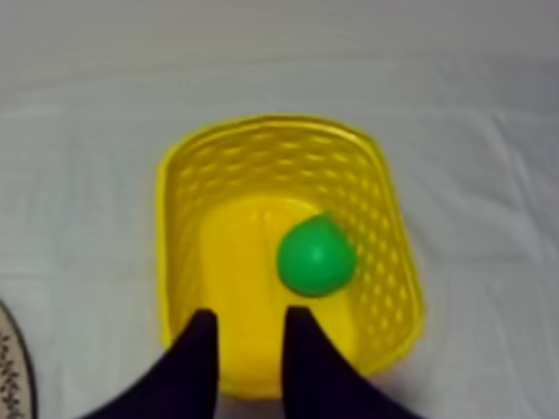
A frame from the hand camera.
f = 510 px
<question>Figure out whether the spot at pixel (331, 62) or the spot at pixel (301, 180) is nearer the camera. Tell me briefly.</question>
<answer>The spot at pixel (301, 180), it seems.</answer>
<question>Depth of the spot at pixel (249, 87) from the viewer in mm? Answer in a sentence.</question>
<answer>That's 577 millimetres.</answer>
<question>Compute the depth of the spot at pixel (460, 79) in camera coordinates. Give it in mm. Tell me briefly.</question>
<answer>Somewhere near 604 millimetres.</answer>
<question>How far does the camera sit from the spot at pixel (441, 0) in mm? Answer in a sentence.</question>
<answer>That's 551 millimetres.</answer>
<question>is the spot at pixel (457, 384) closer than 300 millimetres to the camera
Write 1 for yes and 0 for no.</question>
<answer>0</answer>
<question>depth from camera for the spot at pixel (351, 290)
Give it in mm. Tell me briefly.</question>
<answer>454 millimetres from the camera.</answer>
